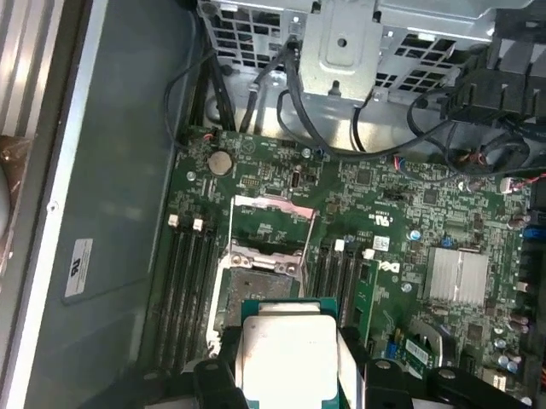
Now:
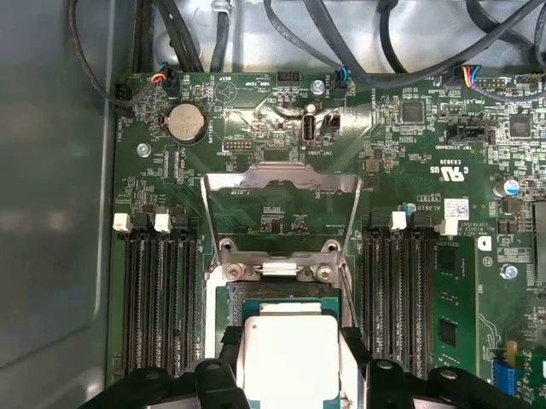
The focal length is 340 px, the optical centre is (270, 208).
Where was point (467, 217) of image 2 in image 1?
[386, 249]
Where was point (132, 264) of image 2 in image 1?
[174, 246]
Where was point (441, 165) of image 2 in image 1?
[376, 214]
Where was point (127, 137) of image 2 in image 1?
[181, 166]
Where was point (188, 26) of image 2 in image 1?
[229, 96]
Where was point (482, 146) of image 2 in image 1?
[404, 206]
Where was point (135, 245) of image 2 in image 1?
[177, 235]
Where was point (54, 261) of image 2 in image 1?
[136, 238]
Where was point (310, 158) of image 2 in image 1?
[294, 197]
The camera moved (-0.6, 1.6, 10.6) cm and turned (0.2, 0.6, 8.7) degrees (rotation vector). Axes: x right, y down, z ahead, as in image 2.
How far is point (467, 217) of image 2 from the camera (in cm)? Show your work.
Same point in image 1: (386, 249)
Lens distortion: small
Without the rotation = (386, 249) rotated by (-0.2, -0.6, -8.7) degrees = (387, 232)
Disparity in x = 387 − 467 = -80 px
Pixels from centre = 387 − 270 = 117 px
Depth = (focal length × move right − pixels from centre × move ahead) / disparity = (340 × (-0.6) − 117 × 10.6) / (-80) = (-204 − 1240.2) / (-80) = -1444.2 / (-80) = 18.1 cm
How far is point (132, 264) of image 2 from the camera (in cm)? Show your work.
Same point in image 1: (174, 246)
Lens distortion: small
Without the rotation = (174, 246) rotated by (-0.2, -0.6, -8.7) degrees = (177, 262)
Disparity in x = 177 − 132 = 45 px
Pixels from centre = 177 − 270 = -93 px
Depth = (focal length × move right − pixels from centre × move ahead) / disparity = (340 × (-0.6) − (-93) × 10.6) / 45 = (-204 − (-985.8)) / 45 = 781.8 / 45 = 17.4 cm
